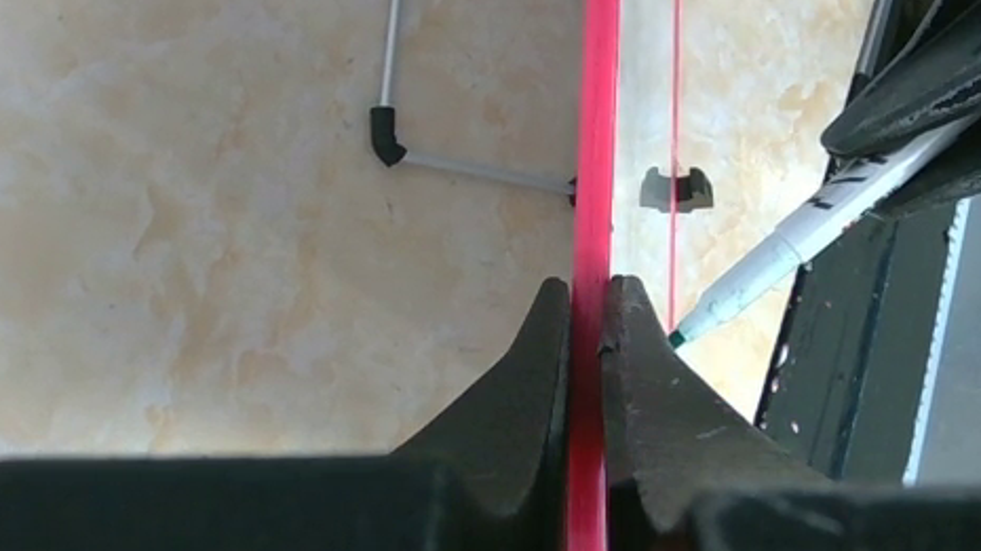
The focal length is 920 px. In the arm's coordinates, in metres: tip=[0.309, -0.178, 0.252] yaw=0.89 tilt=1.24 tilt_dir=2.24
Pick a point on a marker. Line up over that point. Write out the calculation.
Marker: at (855, 191)
Spot straight below the gripper: (246, 391)
Gap right in the picture ≈ 0.061 m
Gap up in the picture ≈ 0.028 m
Picture right, in the arm's axes = (cos(yaw), sin(yaw)) = (cos(0.89), sin(0.89)) = (0.629, 0.777)
Picture up, in the arm's axes = (-sin(yaw), cos(yaw)) = (-0.777, 0.629)
Move = gap right * picture right + gap up * picture up = 0.061 * (0.629, 0.777) + 0.028 * (-0.777, 0.629) = (0.017, 0.065) m
Goal = tip + move = (0.309, -0.178) + (0.017, 0.065) = (0.326, -0.113) m
Distance to move = sqrt(0.017^2 + 0.065^2) = 0.067 m
Lined up already (within 0.02 m)? 0.067 >= 0.02, so no
